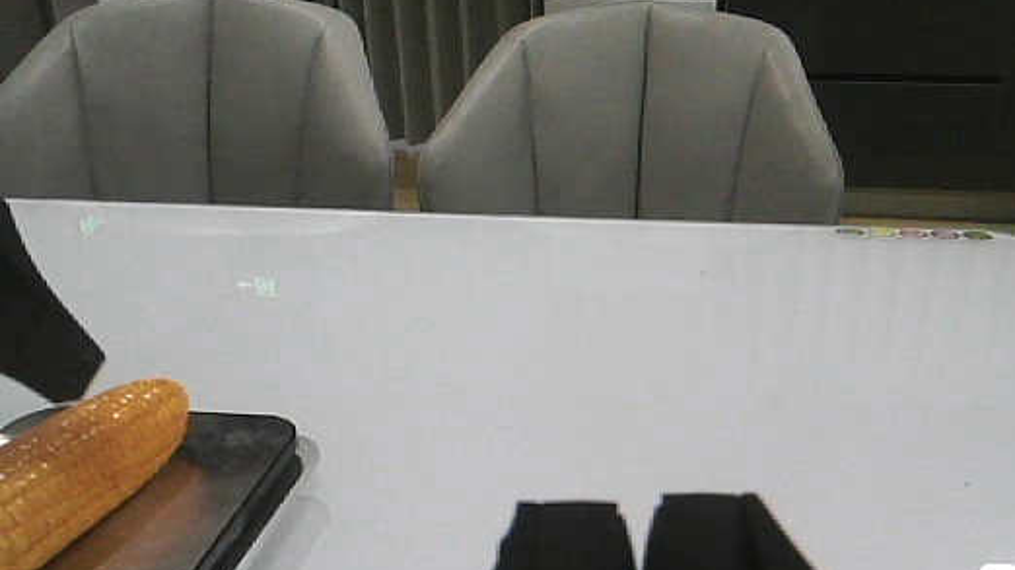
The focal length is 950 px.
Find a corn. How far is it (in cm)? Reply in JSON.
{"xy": [98, 450], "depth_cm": 37.0}
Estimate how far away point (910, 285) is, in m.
0.742
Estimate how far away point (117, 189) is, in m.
1.160
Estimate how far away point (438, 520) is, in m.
0.449
